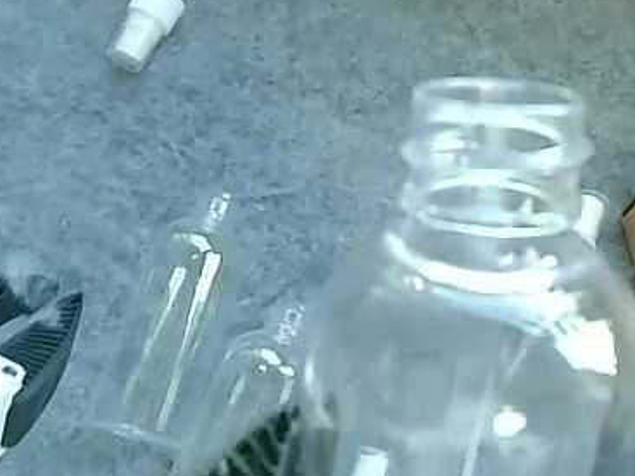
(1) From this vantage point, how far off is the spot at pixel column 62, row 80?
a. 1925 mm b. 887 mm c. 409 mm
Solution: c.
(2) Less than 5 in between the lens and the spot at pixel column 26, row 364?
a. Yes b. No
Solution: b.
